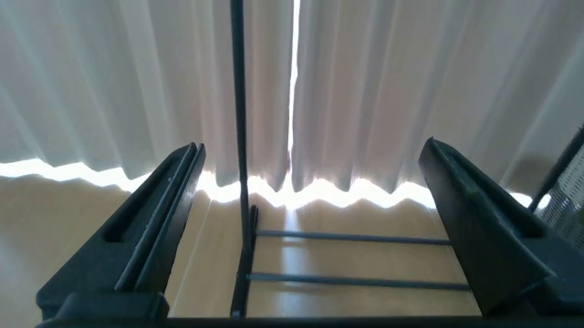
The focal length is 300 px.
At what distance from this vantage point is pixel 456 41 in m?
0.786

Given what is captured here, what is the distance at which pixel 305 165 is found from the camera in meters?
1.060

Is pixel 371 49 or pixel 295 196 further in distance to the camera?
pixel 295 196

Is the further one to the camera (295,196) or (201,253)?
(295,196)

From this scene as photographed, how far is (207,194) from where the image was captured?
3.619ft

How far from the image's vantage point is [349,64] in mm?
844

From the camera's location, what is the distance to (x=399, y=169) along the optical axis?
1035mm

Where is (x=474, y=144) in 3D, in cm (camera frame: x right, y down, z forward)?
(62.3, -5.9, 97.0)

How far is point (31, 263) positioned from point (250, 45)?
893mm

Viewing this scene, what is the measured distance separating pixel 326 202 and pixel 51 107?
100.7 centimetres

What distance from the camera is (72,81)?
36.76 inches

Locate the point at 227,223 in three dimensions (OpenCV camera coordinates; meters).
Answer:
(-0.200, 0.206, 0.996)

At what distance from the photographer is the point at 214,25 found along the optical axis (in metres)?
0.781

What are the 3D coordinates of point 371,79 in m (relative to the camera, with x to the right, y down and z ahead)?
(0.246, -0.240, 0.857)

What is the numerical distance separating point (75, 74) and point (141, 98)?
199 millimetres

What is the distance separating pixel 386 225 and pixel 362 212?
9.2 cm

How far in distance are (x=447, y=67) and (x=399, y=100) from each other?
0.506 ft

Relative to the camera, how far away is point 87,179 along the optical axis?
3.738 feet

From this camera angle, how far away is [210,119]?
0.970 metres

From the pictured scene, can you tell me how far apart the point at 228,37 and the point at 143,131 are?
0.483 meters
